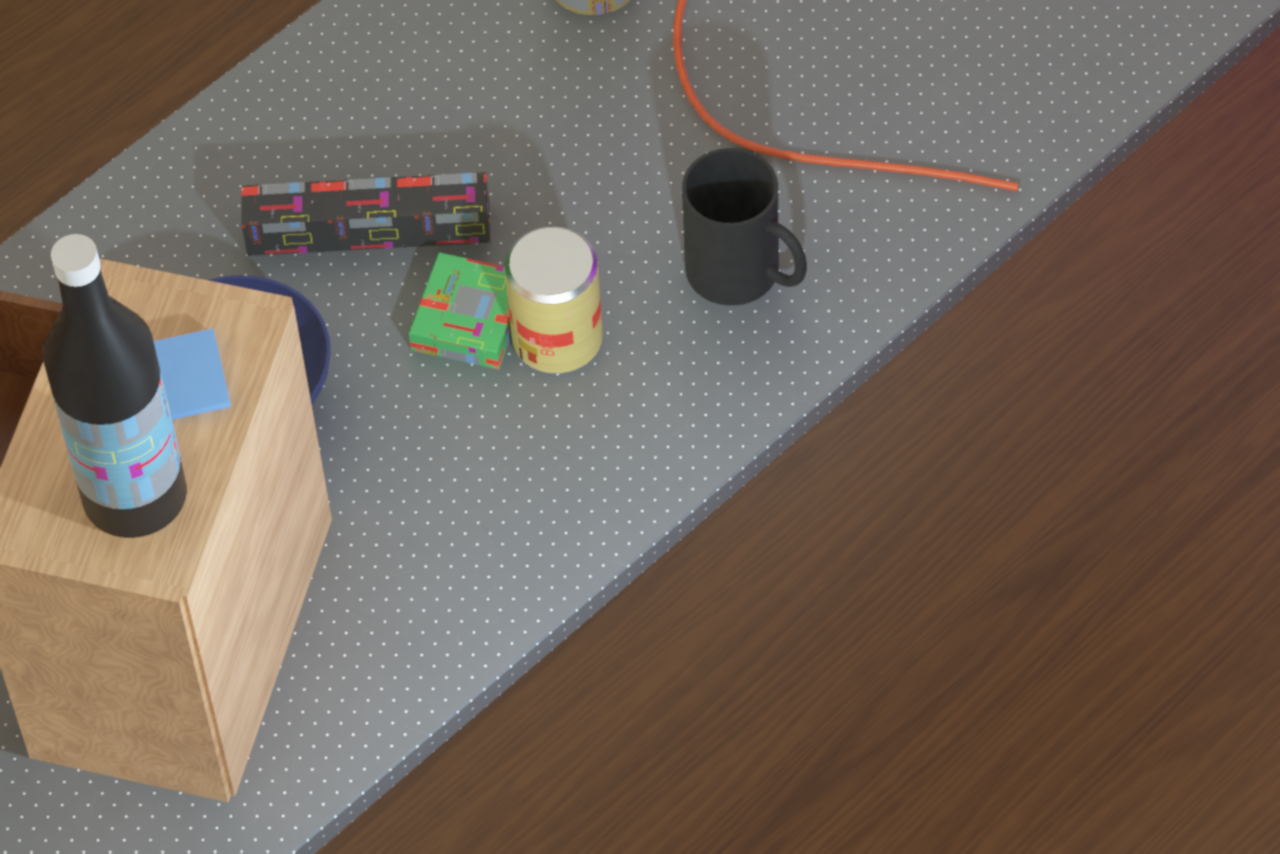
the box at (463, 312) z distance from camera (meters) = 3.45
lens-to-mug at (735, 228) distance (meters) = 3.39
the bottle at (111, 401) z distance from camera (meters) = 2.87
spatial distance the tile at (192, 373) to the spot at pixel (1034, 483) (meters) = 1.58
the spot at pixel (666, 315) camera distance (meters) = 3.48
